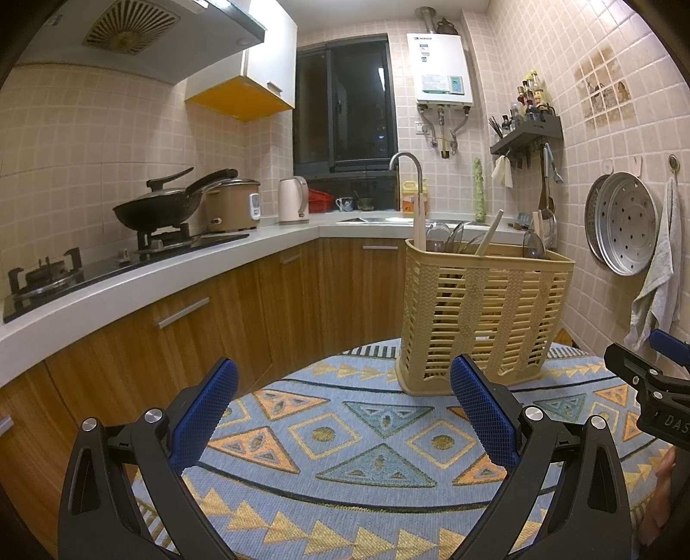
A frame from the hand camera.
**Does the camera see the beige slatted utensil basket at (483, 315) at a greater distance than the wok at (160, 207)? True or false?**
false

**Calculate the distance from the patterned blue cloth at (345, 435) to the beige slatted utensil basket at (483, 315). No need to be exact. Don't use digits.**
one hundred sixty-three millimetres

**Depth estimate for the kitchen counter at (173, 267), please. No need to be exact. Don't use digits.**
four hundred six millimetres

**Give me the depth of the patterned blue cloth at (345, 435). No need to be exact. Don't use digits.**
two hundred two millimetres

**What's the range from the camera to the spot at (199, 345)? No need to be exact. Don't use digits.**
four hundred ninety-three millimetres

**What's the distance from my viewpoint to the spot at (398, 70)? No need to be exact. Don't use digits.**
one thousand two hundred seventy-four millimetres

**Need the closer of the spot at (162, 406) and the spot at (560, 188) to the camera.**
the spot at (162, 406)

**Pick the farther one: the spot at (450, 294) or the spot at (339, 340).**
the spot at (339, 340)

